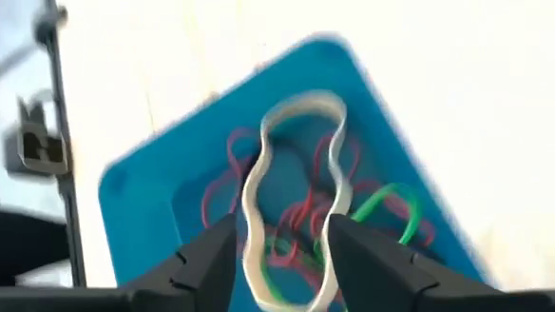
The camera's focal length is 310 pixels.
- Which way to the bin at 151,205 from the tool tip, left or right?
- left
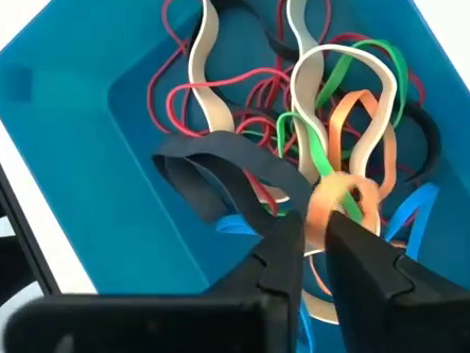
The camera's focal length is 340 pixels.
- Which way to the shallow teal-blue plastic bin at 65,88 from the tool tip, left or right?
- left
